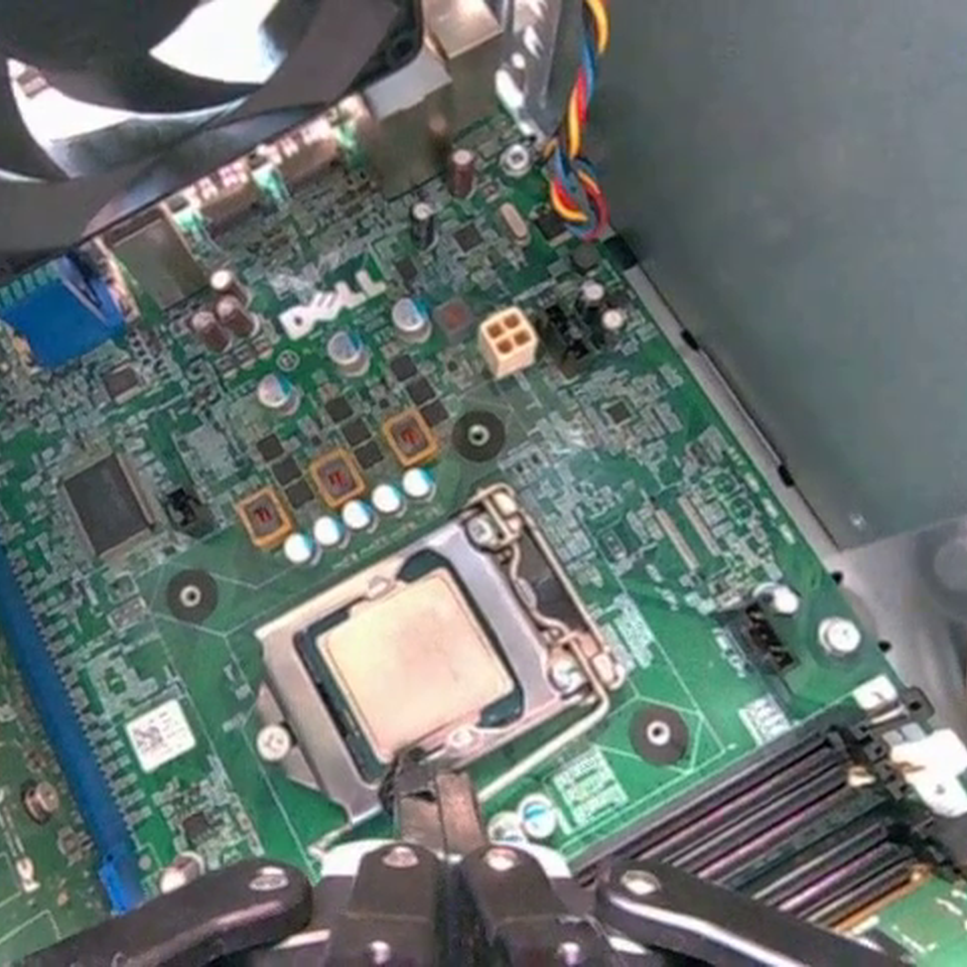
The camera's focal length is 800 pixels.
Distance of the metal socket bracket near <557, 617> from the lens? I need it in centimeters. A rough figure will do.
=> It's about 17 cm away.
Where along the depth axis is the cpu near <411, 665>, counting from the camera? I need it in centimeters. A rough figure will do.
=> Around 17 cm.
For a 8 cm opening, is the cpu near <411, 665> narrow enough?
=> yep
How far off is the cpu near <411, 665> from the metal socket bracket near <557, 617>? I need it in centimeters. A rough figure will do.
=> ~3 cm
